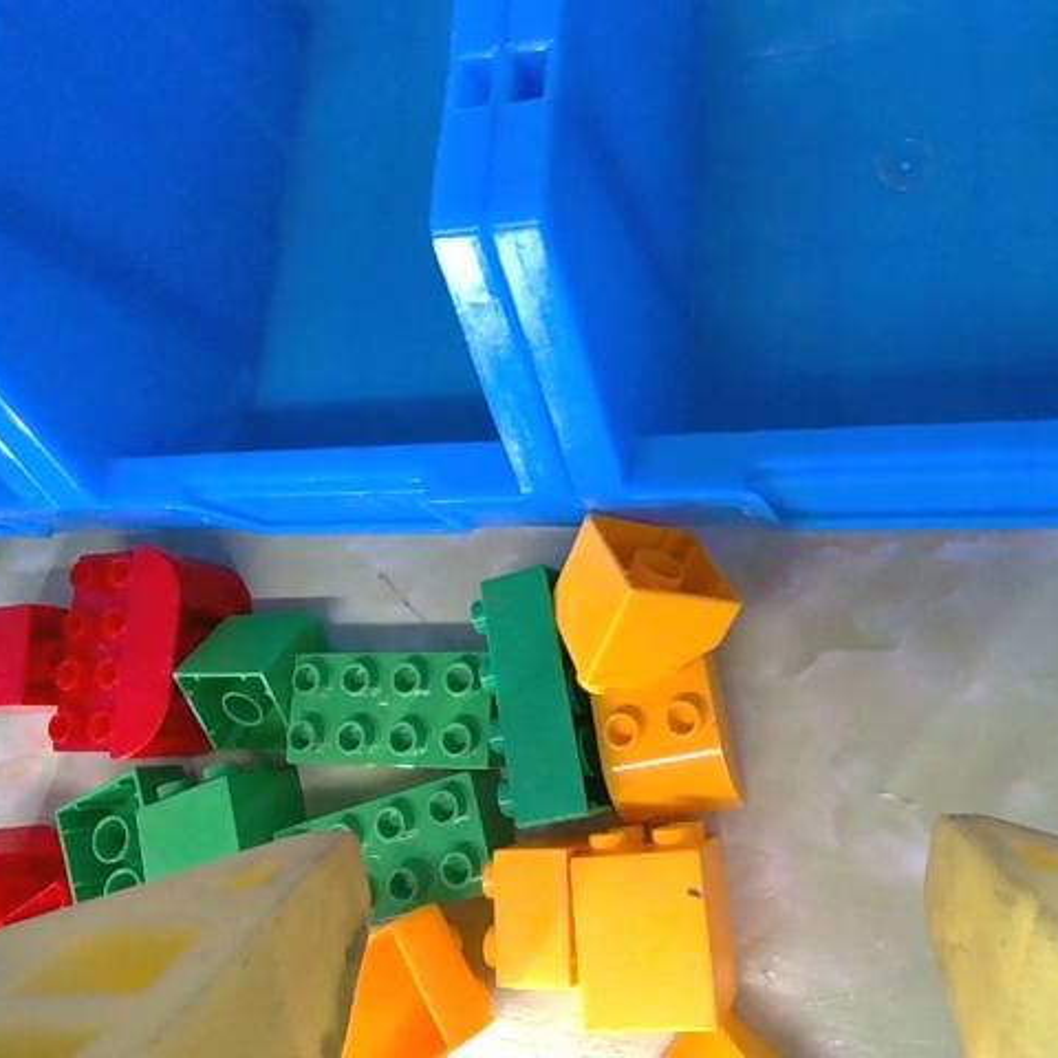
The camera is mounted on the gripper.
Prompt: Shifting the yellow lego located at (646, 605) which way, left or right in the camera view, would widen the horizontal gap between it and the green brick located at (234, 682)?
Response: right

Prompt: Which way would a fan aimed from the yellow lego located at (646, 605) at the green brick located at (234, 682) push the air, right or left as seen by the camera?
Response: left

